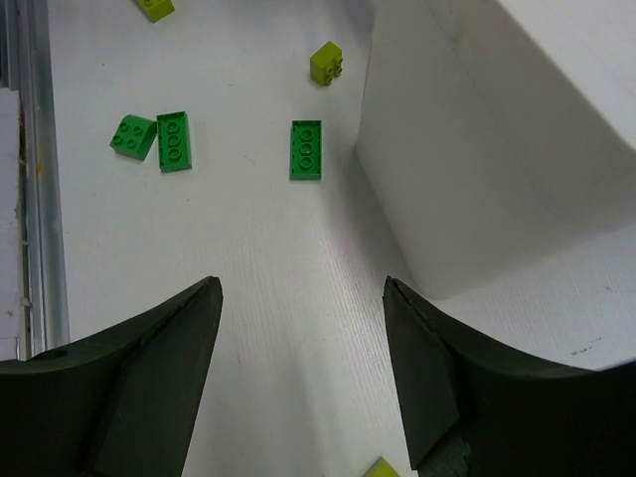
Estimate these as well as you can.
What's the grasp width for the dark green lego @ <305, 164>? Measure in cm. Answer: 3.1 cm
